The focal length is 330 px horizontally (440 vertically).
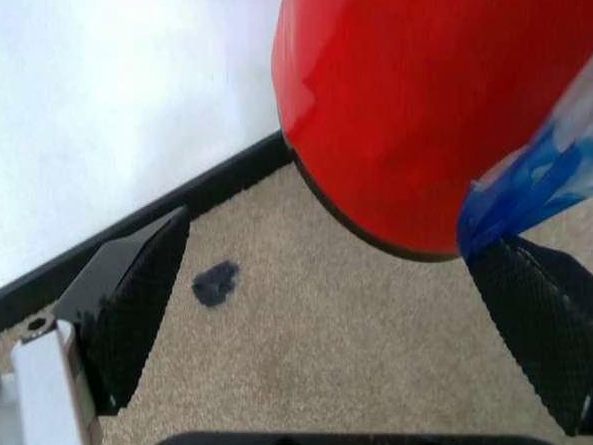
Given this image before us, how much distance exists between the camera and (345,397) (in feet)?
1.12

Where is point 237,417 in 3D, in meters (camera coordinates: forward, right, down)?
(0.346, -0.063, 0.155)

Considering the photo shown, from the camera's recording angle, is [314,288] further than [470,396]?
Yes

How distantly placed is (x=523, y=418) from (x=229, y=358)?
0.985ft

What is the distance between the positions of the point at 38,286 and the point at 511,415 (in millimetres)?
566

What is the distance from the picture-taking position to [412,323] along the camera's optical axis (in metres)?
0.37

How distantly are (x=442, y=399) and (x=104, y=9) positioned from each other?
1.457 ft

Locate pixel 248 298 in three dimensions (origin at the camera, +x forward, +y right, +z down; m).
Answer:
(0.417, -0.061, 0.073)

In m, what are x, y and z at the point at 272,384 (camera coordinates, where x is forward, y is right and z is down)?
(0.360, -0.026, 0.134)

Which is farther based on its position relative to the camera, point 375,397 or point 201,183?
point 201,183

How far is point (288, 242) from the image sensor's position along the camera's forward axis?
0.45 meters

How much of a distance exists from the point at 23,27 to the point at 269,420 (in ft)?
1.22

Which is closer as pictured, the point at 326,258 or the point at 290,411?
the point at 290,411

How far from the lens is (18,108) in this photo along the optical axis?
0.33 m

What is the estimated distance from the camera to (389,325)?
370 millimetres

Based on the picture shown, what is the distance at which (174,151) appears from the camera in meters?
0.43

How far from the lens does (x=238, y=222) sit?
0.48 meters

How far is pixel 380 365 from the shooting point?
1.149ft

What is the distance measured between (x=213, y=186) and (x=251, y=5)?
0.630 feet

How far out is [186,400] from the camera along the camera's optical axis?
36.2 centimetres

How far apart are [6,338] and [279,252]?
37.7 cm
